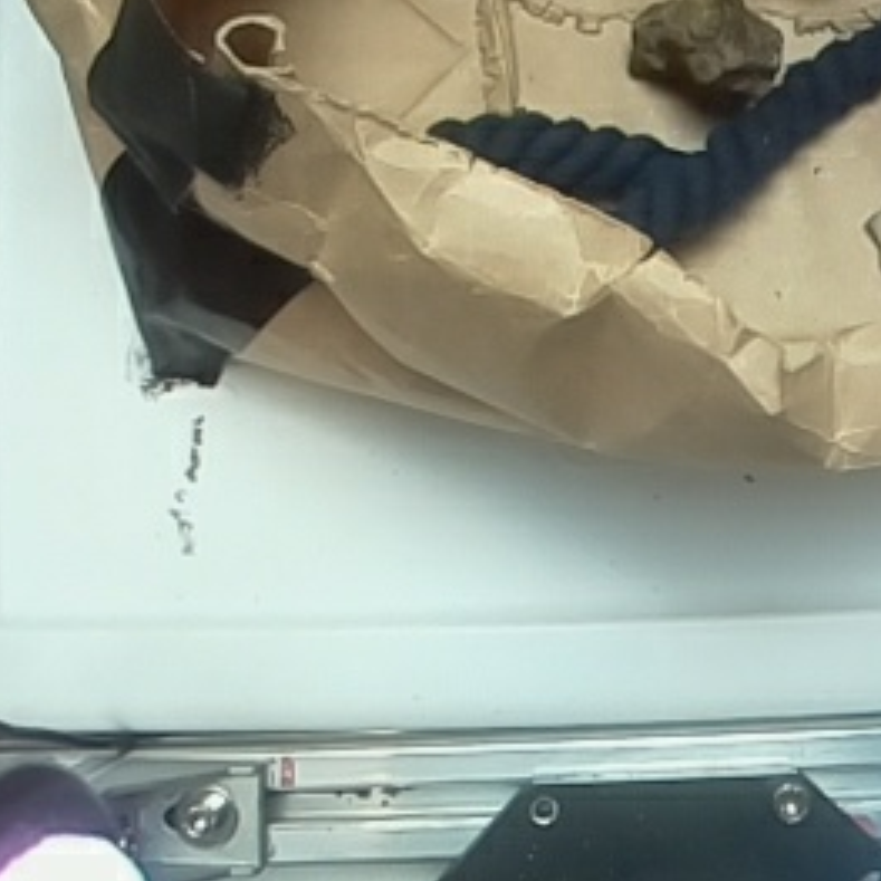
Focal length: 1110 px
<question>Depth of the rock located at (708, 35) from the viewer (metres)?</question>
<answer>~0.275 metres</answer>
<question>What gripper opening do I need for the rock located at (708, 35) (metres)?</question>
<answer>~0.033 metres</answer>
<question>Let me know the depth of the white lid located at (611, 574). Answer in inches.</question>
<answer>~11.2 inches</answer>
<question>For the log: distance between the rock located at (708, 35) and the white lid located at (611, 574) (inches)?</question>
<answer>~5.4 inches</answer>
